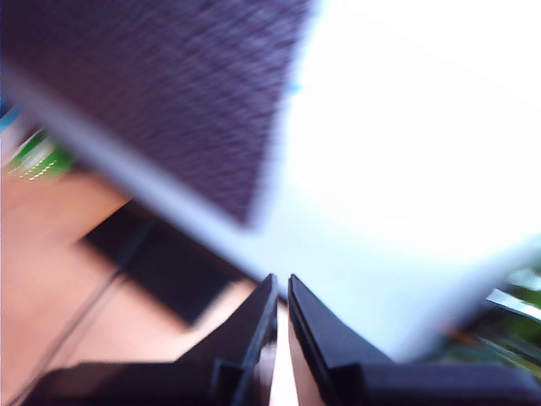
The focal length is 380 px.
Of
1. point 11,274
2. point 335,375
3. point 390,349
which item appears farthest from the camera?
point 11,274

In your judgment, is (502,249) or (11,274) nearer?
(502,249)

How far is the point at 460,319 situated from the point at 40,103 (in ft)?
1.47

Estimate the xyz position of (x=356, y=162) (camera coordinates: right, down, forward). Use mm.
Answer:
(49, -24, 232)

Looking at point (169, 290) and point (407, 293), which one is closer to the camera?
point (407, 293)

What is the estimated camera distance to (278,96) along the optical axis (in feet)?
0.78

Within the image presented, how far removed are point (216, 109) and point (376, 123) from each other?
0.12 meters

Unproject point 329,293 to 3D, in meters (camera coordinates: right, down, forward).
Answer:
(0.045, 0.076, 0.320)

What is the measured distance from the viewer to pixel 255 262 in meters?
0.36

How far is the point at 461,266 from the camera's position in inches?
9.22

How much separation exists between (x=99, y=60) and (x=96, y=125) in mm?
80

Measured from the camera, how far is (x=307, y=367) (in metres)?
0.09

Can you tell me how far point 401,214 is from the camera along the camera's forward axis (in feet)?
0.77

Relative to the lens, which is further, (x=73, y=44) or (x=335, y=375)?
(x=73, y=44)

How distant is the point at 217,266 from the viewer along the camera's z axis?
47.8cm

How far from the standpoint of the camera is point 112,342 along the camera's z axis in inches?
16.15

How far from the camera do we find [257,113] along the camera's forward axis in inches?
9.97

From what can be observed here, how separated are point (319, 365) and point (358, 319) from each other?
0.25 meters

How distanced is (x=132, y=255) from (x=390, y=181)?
351 millimetres

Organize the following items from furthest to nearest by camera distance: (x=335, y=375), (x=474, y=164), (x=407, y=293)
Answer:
1. (x=407, y=293)
2. (x=474, y=164)
3. (x=335, y=375)

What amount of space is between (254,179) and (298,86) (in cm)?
8.8

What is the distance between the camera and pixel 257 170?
28.3cm

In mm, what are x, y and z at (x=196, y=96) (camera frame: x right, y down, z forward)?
(-57, -76, 277)
